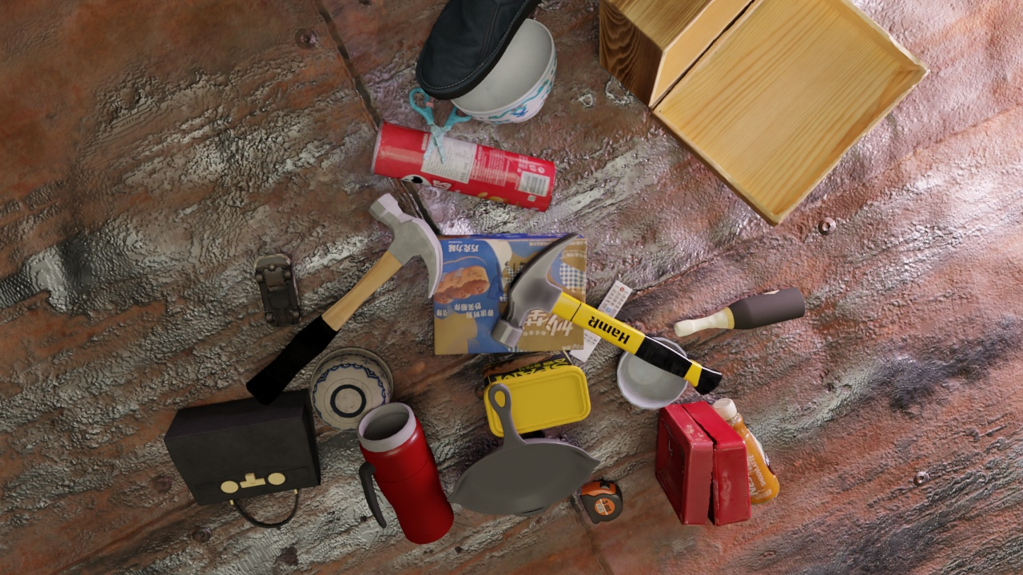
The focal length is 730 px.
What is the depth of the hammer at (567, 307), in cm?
97.1
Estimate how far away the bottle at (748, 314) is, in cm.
104.7
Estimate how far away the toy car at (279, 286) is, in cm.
96.5
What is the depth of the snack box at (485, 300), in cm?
98.9
